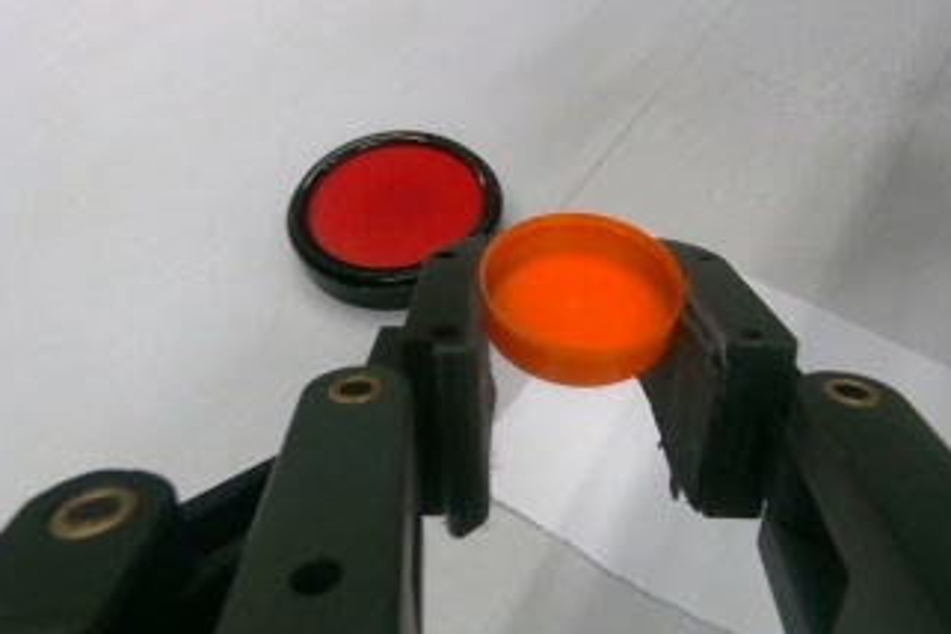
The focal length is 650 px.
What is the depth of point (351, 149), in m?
0.22
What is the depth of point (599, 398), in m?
0.18
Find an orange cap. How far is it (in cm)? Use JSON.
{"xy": [582, 288], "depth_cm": 7.7}
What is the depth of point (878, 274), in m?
0.21
